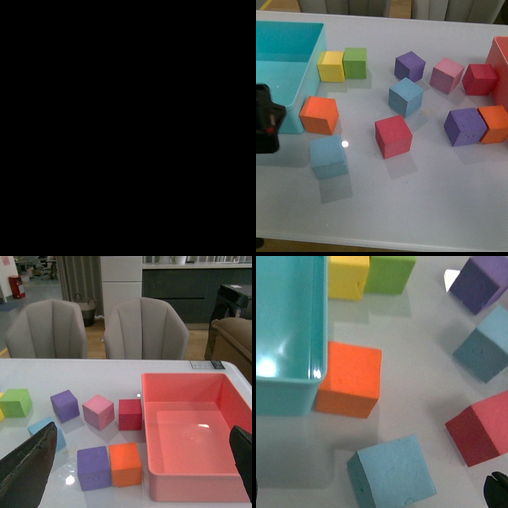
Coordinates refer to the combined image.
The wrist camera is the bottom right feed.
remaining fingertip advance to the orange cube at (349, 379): 19.2 cm.
